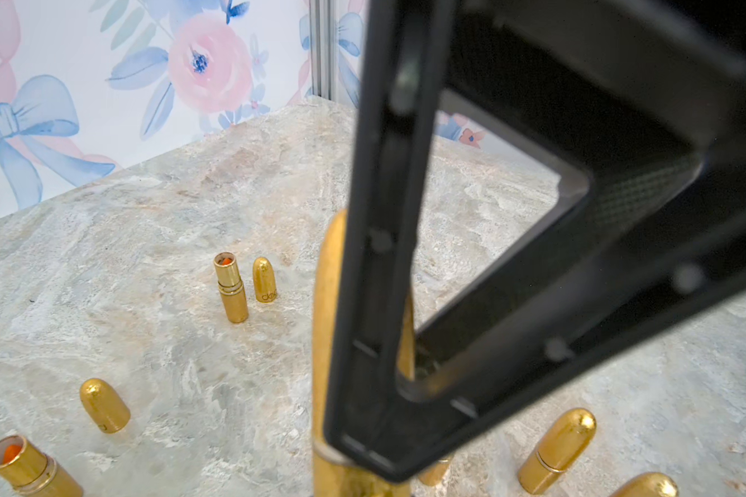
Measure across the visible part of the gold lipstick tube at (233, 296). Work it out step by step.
True size ≈ 6.0 cm
Edges: (222, 252), (240, 322)
Size in pixels = √((240 - 222)² + (322 - 252)²) = 72 px
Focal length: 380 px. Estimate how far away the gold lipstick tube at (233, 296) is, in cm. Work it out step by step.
Depth = focal length × true size / size in pixels = 380 × 6.0 / 72 = 31.7 cm
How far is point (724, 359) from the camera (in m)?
0.324
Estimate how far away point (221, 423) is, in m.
0.262
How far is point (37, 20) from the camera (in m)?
0.389
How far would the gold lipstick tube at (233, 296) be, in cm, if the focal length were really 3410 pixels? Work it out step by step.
Depth = focal length × true size / size in pixels = 3410 × 6.0 / 72 = 284.2 cm
